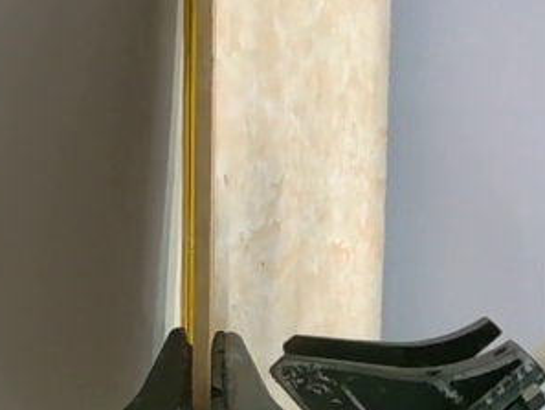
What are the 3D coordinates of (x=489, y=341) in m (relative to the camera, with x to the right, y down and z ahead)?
(0.124, 0.079, 0.467)

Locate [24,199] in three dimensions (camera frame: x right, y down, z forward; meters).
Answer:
(-0.087, -0.002, 0.272)

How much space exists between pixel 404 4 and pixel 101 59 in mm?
655

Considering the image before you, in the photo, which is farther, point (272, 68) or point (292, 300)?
point (292, 300)

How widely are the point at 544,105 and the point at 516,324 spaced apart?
0.228 m

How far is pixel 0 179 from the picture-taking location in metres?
0.263

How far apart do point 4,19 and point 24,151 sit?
0.045 meters

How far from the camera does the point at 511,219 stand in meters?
0.856

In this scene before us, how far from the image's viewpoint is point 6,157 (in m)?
0.265

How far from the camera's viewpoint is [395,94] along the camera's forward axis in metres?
0.906

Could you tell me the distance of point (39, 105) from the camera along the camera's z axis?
0.914 ft

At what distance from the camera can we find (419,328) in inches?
34.95

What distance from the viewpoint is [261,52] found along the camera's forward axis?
540mm

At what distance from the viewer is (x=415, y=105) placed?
2.944 ft

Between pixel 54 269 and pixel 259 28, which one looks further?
pixel 259 28

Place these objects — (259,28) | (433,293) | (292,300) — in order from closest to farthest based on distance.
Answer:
1. (259,28)
2. (292,300)
3. (433,293)

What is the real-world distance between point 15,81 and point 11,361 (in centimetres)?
9.6

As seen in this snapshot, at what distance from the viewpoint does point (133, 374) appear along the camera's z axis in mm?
320

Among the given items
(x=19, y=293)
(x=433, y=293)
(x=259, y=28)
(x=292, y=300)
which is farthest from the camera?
(x=433, y=293)

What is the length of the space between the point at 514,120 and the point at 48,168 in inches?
26.32

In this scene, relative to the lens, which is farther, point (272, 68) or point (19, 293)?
point (272, 68)

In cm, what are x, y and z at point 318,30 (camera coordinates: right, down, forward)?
(3.4, -13.8, 64.2)

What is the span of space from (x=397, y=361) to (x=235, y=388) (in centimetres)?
37.3
